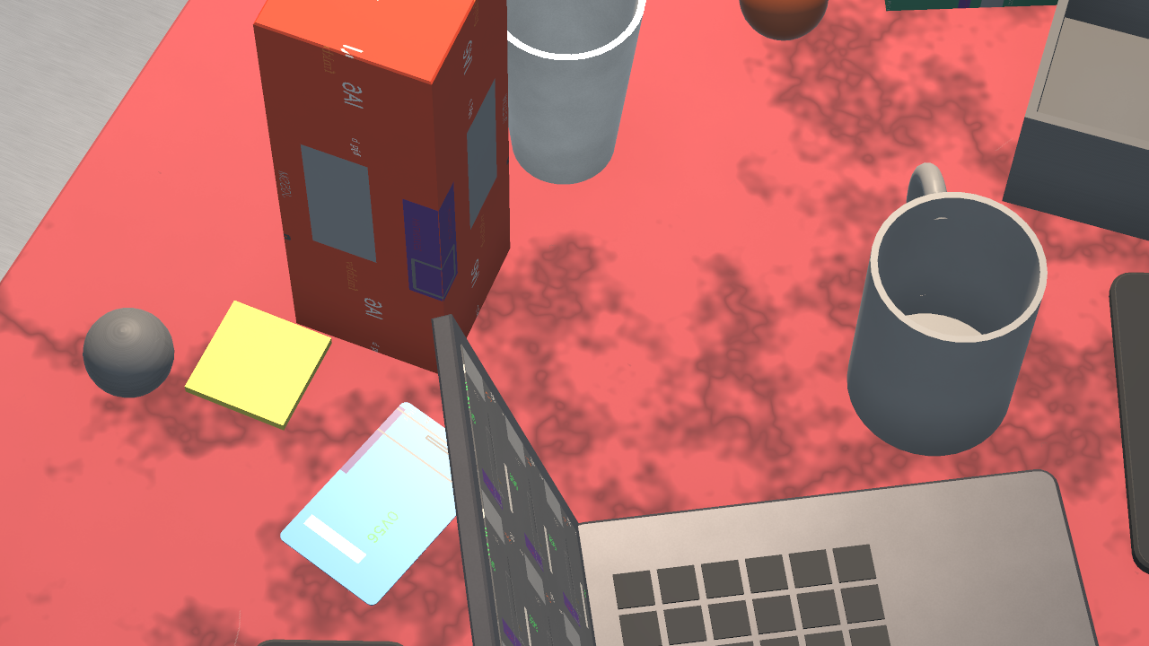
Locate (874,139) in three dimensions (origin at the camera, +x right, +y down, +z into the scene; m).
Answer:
(0.141, -0.086, 1.313)

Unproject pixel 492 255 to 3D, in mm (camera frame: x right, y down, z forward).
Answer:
(-37, -30, 1248)

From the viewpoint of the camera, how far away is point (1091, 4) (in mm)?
1332

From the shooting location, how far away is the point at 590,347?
1.254 meters

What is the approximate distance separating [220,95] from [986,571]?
0.426 m

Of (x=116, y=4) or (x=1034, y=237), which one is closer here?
(x=1034, y=237)

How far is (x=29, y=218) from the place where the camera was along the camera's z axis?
232.3cm

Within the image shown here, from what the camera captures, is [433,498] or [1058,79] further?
[1058,79]

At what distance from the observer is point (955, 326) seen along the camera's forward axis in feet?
4.125

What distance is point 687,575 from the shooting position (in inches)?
46.60

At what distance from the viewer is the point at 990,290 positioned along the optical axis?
4.016ft

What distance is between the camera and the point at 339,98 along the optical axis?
108.2 cm

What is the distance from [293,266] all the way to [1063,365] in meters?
0.347

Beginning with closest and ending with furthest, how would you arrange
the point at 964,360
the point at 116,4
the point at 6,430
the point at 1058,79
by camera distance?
the point at 964,360 → the point at 6,430 → the point at 1058,79 → the point at 116,4

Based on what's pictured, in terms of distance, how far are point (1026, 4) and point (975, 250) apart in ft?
0.637

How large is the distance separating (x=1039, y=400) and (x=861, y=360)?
0.304 ft

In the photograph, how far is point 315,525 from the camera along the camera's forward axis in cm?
120.7
